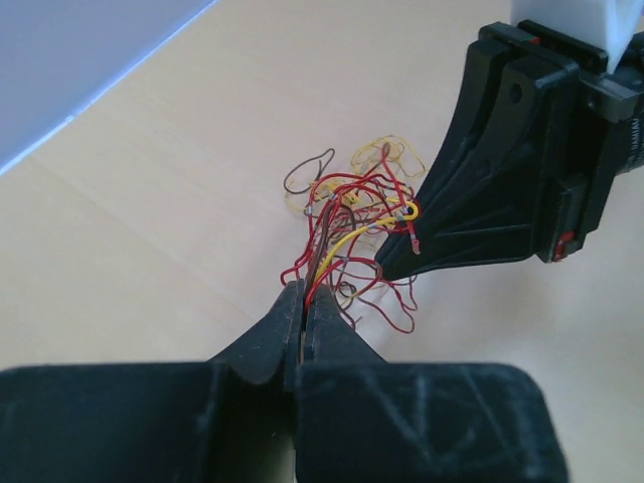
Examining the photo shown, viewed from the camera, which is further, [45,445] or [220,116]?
[220,116]

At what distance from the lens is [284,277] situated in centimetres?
36.7

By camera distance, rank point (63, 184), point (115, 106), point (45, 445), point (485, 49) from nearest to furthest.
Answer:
point (45, 445)
point (485, 49)
point (63, 184)
point (115, 106)

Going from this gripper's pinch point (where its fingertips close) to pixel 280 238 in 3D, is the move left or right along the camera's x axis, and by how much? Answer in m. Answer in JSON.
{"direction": "left", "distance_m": 0.038}

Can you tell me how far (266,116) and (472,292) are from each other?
29.7 centimetres

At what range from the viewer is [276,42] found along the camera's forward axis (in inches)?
20.19

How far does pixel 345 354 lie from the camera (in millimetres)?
81

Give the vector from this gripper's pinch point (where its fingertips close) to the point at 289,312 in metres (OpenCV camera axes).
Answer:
(-0.004, 0.002, -0.040)

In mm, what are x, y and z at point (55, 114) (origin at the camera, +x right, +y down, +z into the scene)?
(-320, -158, 463)

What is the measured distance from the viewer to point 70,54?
0.446 metres

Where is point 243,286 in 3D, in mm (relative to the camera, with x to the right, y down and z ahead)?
(-76, 36, 366)

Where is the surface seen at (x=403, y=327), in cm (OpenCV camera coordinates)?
(6.8, 7.0, 34.1)

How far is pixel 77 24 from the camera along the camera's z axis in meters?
0.436

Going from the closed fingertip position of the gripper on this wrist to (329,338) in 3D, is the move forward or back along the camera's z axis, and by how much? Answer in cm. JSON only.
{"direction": "back", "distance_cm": 5.8}

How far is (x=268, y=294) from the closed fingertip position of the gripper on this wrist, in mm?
218

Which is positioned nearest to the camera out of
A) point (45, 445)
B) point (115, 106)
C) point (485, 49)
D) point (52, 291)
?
point (45, 445)

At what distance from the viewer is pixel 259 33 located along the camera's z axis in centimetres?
52.3

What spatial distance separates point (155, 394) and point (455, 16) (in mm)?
611

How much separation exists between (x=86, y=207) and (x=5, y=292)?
108 mm

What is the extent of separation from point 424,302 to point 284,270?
0.131 m

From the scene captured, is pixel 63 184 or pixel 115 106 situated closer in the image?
pixel 63 184

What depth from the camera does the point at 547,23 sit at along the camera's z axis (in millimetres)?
159

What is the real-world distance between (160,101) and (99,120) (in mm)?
76

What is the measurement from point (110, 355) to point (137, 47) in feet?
1.296

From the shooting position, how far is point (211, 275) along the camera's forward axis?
0.372 metres

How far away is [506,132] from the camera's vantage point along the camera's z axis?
15.8 centimetres

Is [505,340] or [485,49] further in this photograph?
[505,340]
